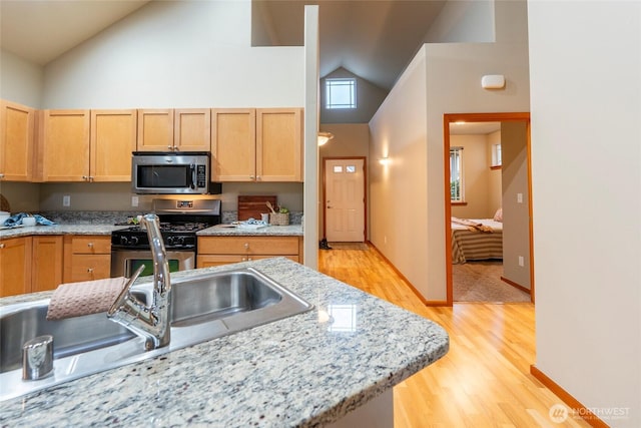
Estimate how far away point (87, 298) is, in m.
0.692
